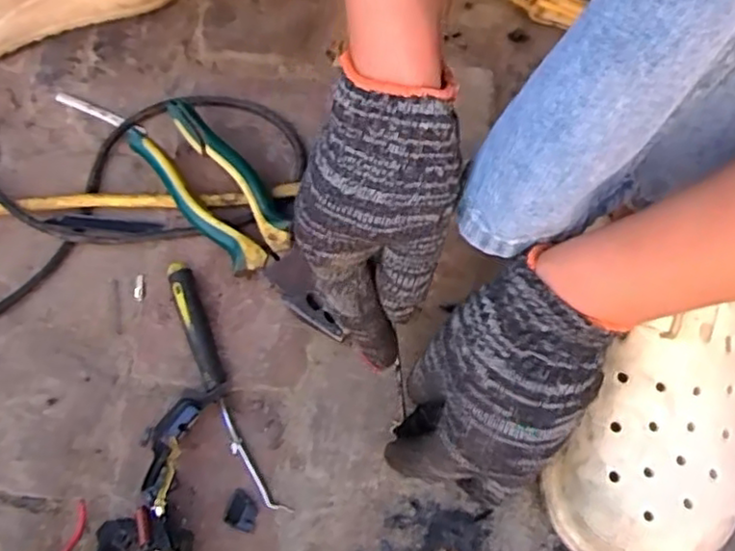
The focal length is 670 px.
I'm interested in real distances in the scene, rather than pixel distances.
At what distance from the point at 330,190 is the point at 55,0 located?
31.4 centimetres

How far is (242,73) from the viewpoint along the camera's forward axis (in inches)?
19.56

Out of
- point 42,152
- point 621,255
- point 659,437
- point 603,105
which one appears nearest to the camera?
point 603,105

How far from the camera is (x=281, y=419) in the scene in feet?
1.32

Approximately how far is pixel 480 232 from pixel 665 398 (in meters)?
0.14

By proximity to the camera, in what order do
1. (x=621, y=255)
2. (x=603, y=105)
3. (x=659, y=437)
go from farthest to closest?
(x=659, y=437) > (x=621, y=255) > (x=603, y=105)

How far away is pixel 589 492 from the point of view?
350 millimetres

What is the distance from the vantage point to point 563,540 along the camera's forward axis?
37.4 centimetres

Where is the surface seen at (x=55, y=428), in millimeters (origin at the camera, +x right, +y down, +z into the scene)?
(-186, 91, 387)

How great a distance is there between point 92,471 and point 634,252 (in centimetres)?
31.4

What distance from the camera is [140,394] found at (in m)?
0.40

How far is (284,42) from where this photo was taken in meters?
0.50

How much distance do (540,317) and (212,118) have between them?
29.4 cm

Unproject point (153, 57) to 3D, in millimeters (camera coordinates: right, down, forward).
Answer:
(-161, -164, 493)

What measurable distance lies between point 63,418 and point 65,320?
0.208ft

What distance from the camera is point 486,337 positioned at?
0.30 m

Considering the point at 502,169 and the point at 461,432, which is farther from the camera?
the point at 461,432

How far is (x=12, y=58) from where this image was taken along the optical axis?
0.48 metres

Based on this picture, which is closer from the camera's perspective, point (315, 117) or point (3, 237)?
point (3, 237)

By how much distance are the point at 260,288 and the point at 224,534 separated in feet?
0.49

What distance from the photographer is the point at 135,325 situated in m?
0.42

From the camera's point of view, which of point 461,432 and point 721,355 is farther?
point 721,355

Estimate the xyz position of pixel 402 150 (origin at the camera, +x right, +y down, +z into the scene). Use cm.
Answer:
(1.4, -5.2, 28.1)
